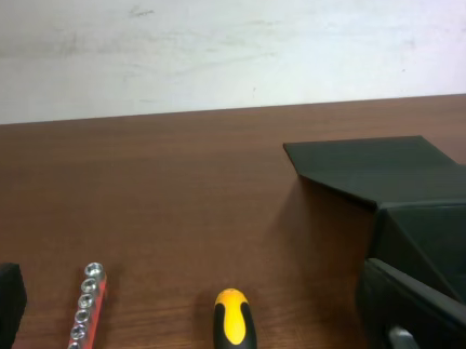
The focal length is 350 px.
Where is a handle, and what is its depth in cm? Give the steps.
Pixel: (233, 322)
Edges: (214, 318), (252, 318)
Size in the image = 252 − 214 = 38 px
Real size ≈ 2.6 cm
Depth = focal length × real size ÷ size in the image = 350 × 2.6 ÷ 38 = 23.9 cm
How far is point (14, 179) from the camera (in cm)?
44.8
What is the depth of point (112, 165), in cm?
46.8
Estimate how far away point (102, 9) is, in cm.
52.2
